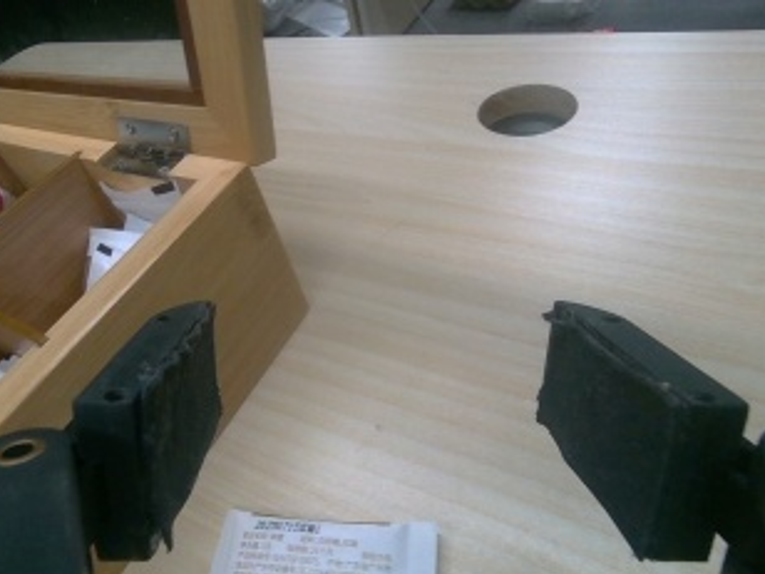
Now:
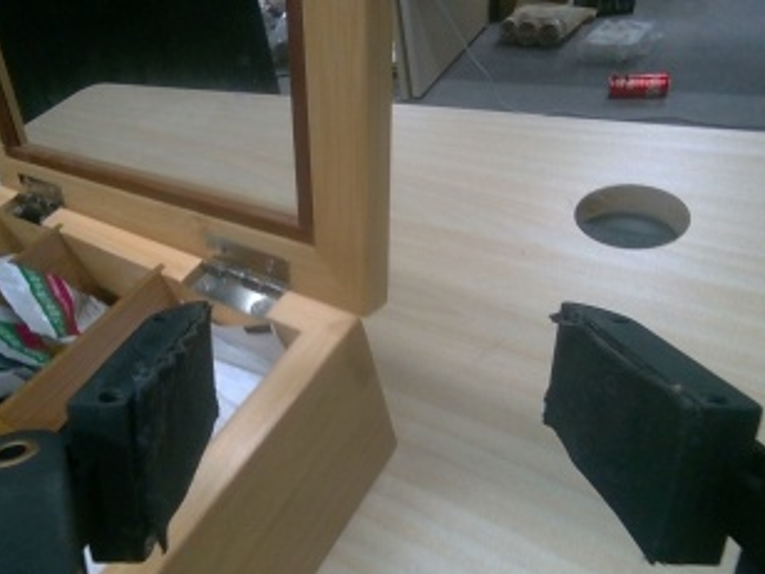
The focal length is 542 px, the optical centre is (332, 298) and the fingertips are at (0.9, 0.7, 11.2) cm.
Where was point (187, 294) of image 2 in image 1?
[103, 173]
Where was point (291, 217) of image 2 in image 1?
[184, 83]
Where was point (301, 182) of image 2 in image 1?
[188, 50]
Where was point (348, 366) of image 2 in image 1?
[243, 211]
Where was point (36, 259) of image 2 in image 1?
out of view
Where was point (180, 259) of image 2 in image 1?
[96, 145]
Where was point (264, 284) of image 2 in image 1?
[169, 153]
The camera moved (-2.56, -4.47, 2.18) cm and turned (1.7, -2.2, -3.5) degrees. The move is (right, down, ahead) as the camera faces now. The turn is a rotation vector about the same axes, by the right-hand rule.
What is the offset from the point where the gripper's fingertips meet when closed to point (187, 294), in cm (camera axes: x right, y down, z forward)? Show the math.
In image 1: (103, 173)
Lens distortion: small
With the camera's turn undone = (103, 173) rotated by (-1.7, 2.2, 3.5) degrees = (136, 179)
Shift in y = 179 - 294 = -115 px
Pixels from centre = 179 - 298 = -119 px
Depth = (focal length · move down - pixels from centre · move ahead) / shift = (542 · (-4.47) - (-119) · 2.18) / (-115) = (-2422.74 - (-259.42)) / (-115) = -2163.32 / (-115) = 18.8 cm
Right of the camera = (x - centre x) · depth / focal length = (187 - 332) · 18.8 / 542 = -5.0 cm
Down from the camera = (y - centre y) · depth / focal length = (294 - 298) · 18.8 / 542 = -0.1 cm
Offset = (right, down, depth) - fingertips = (-5.0, -0.1, 18.8) - (0.9, 0.7, 11.2) = (-5.9, -0.8, 7.6) cm
Would closing now pinch that exact spot? no
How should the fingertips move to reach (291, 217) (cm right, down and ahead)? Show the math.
In image 1: (184, 83)
Lens distortion: small
With the camera's turn undone = (184, 83) rotated by (-1.7, 2.2, 3.5) degrees = (220, 95)
Shift in y = 95 - 217 = -122 px
Pixels from centre = 95 - 298 = -203 px
Depth = (focal length · move down - pixels from centre · move ahead) / shift = (542 · (-4.47) - (-203) · 2.18) / (-122) = (-2422.74 - (-442.54)) / (-122) = -1980.2 / (-122) = 16.2 cm
Right of the camera = (x - centre x) · depth / focal length = (291 - 332) · 16.2 / 542 = -1.2 cm
Down from the camera = (y - centre y) · depth / focal length = (217 - 298) · 16.2 / 542 = -2.4 cm
Offset = (right, down, depth) - fingertips = (-1.2, -2.4, 16.2) - (0.9, 0.7, 11.2) = (-2.1, -3.1, 5.0) cm
Would closing now pinch that exact spot? no
